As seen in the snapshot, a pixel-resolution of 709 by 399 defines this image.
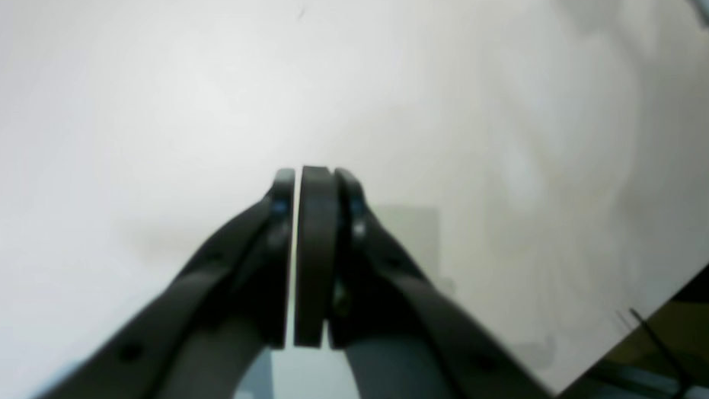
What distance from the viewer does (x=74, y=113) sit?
140 mm

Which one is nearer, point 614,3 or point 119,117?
point 119,117

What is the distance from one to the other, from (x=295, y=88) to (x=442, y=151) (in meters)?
0.073

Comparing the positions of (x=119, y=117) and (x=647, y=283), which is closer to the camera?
(x=119, y=117)

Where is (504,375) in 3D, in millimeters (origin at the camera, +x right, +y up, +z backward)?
(22, -26, -62)

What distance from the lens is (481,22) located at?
21.1cm

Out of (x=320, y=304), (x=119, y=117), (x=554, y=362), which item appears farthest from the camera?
(x=554, y=362)

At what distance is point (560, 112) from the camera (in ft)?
0.746

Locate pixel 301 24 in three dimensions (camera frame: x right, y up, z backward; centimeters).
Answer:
(-2.2, 7.2, -17.5)

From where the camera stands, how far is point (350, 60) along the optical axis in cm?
18.3

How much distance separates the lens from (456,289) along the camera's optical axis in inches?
7.71

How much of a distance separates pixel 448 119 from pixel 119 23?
5.59 inches

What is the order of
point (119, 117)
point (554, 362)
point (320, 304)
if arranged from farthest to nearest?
point (554, 362) → point (119, 117) → point (320, 304)

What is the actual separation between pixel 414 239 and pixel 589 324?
0.379 feet

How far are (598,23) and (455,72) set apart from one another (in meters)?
0.097

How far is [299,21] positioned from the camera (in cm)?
17.5

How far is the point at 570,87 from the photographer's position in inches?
9.10

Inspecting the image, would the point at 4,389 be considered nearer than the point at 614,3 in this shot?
Yes

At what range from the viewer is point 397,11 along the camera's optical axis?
193 millimetres

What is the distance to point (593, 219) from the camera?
233 millimetres

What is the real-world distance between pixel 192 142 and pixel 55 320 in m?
0.079

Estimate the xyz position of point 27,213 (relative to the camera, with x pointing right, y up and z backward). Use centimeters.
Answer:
(-11.2, -0.5, -13.1)

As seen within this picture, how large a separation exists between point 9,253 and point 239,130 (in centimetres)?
9.1
